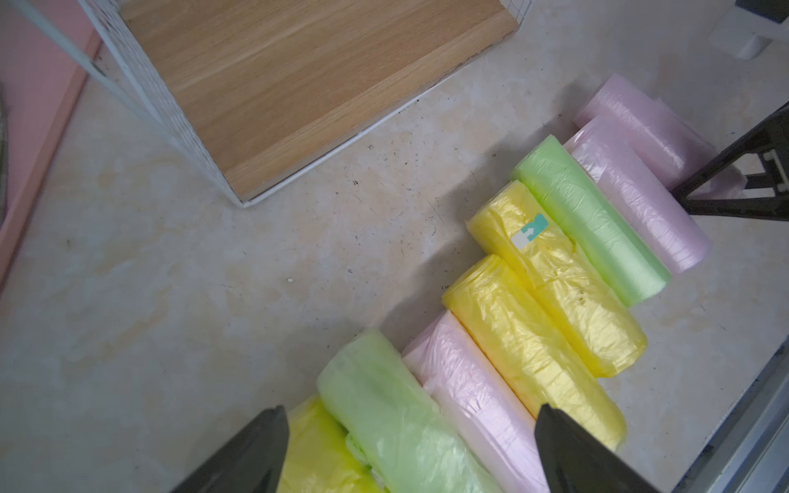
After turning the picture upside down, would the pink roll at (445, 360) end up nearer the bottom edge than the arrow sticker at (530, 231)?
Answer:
no
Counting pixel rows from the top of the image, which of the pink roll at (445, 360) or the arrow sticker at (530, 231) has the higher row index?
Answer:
the pink roll
